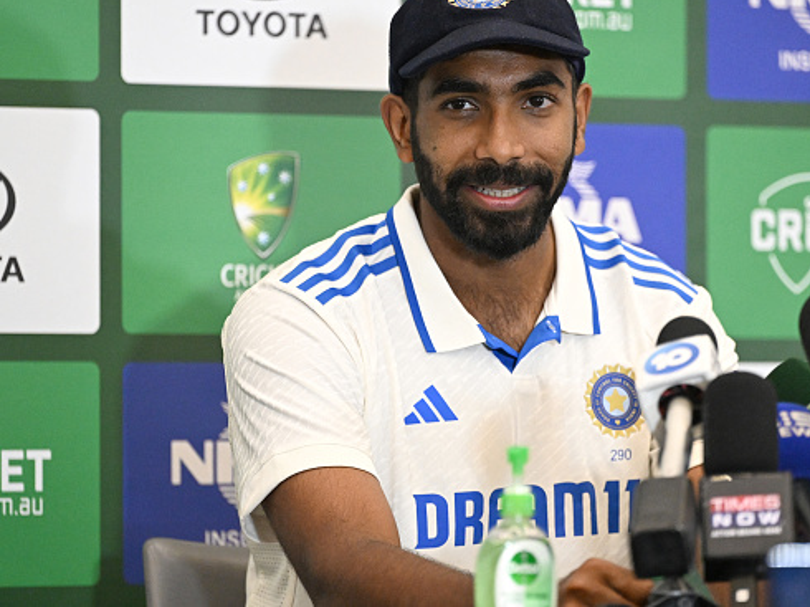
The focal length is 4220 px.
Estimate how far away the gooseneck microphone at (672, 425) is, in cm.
327.1
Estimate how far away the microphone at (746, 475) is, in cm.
324.8
